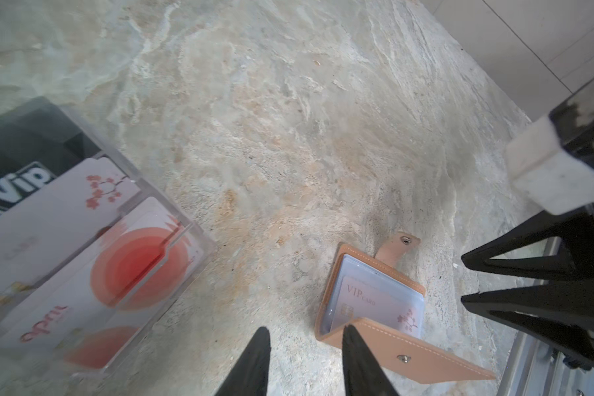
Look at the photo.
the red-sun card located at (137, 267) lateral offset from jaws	Left 11 centimeters.
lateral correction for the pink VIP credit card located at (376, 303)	Right.
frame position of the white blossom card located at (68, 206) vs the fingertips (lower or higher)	Higher.
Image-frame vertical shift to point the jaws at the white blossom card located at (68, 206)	Up.
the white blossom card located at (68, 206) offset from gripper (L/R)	Left 13 centimeters.
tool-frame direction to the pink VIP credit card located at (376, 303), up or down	Down.
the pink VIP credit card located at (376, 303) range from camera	21 centimeters.
